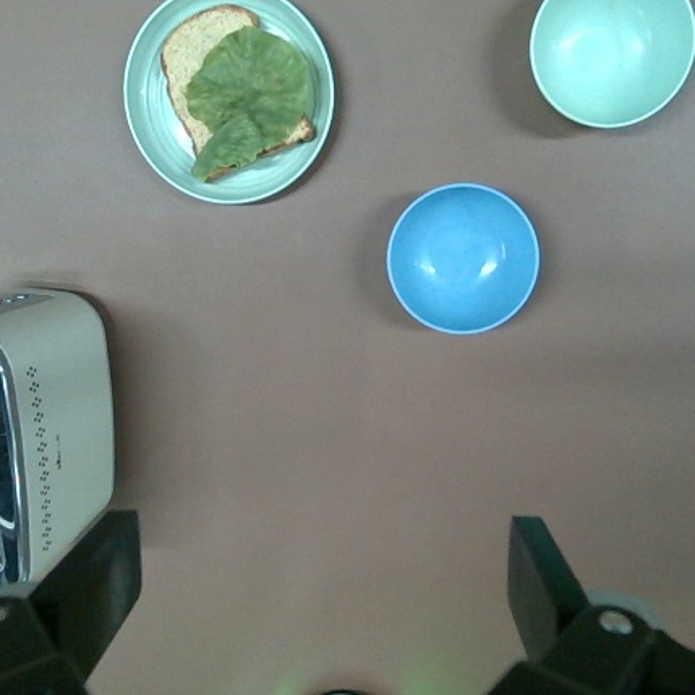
- the blue bowl seen at column 462, row 242 span across (inches): 5.3
- distance between the green bowl seen at column 613, row 42 and the green plate seen at column 159, row 135 (inches): 16.8
